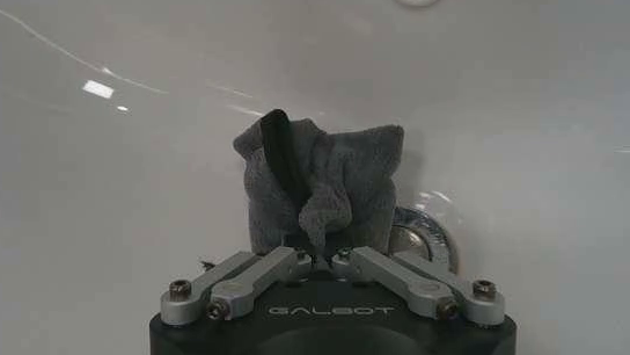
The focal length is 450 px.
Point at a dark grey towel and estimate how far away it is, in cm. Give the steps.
Location: (349, 168)
Edge pixels: (319, 129), (319, 253)
Span in the image = 253 − 129 = 124 px
True span ≈ 5.8 cm
Distance from the camera = focal length × true span / span in the image = 450 × 5.8 / 124 = 21.0 cm
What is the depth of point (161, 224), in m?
0.261
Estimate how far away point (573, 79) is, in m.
0.201
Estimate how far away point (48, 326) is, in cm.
24.6
